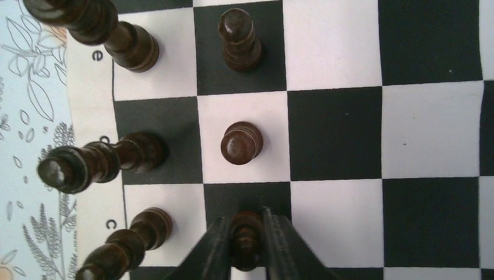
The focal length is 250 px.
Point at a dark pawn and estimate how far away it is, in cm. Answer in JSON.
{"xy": [117, 258], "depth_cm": 7.7}
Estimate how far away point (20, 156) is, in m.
0.12
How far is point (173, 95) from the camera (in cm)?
10.6
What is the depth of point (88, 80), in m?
0.11
